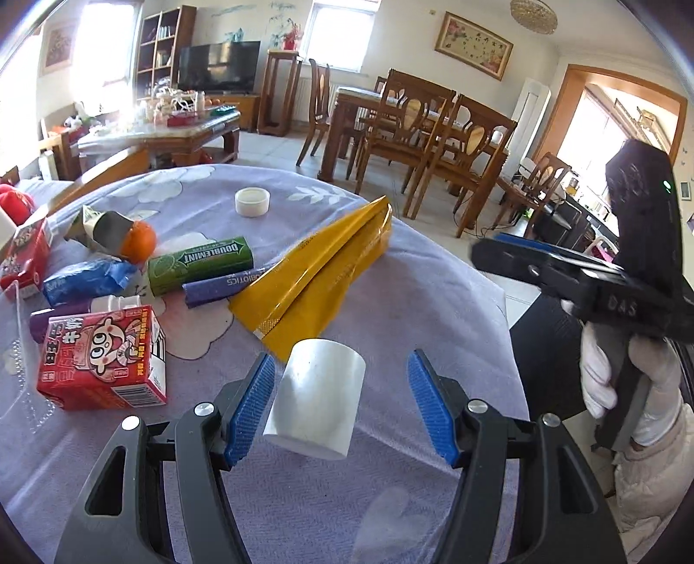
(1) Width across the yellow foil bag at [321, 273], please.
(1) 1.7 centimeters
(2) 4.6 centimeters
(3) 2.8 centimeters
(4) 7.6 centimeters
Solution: 2
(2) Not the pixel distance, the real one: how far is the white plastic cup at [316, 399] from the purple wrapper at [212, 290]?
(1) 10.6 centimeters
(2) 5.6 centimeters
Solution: 1
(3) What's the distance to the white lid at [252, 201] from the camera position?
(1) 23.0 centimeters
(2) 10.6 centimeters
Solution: 1
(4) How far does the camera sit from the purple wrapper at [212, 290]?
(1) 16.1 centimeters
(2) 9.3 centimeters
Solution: 1
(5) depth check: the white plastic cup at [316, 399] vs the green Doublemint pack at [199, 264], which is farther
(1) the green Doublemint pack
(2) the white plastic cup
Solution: 1
